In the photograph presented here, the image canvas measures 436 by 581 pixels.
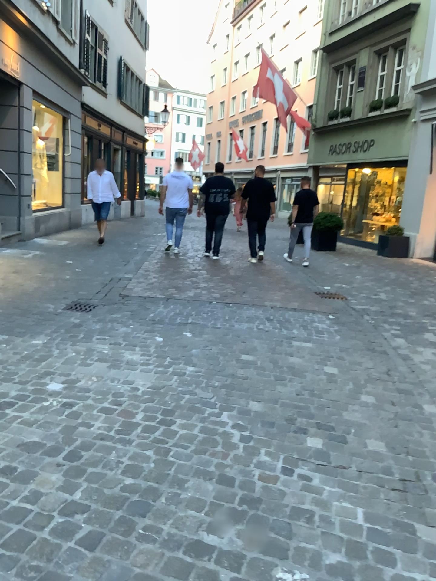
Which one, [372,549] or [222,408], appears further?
[222,408]

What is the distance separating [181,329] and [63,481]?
2336 millimetres

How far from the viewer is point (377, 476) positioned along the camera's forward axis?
2258 millimetres

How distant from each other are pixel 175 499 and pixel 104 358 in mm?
1650

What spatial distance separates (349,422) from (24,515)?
1.77 meters

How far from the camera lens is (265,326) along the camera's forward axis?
4570mm

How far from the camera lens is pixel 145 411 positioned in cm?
267

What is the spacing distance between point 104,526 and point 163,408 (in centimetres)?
98

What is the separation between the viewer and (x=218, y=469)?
217 cm

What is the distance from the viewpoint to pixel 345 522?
1.90 metres

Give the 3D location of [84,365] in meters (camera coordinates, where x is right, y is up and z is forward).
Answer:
(-0.90, -0.55, 3.28)

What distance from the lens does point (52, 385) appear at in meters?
2.92

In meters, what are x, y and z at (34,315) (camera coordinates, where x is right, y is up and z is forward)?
(-1.66, -0.28, 4.41)

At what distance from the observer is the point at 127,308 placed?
4.80 metres

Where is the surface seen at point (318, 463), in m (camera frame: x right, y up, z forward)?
(0.48, -0.85, 2.31)

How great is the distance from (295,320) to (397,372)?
1345 millimetres

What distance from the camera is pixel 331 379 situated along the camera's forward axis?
3.44 m

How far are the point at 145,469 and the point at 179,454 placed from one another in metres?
0.20

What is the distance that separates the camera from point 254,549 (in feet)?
5.64
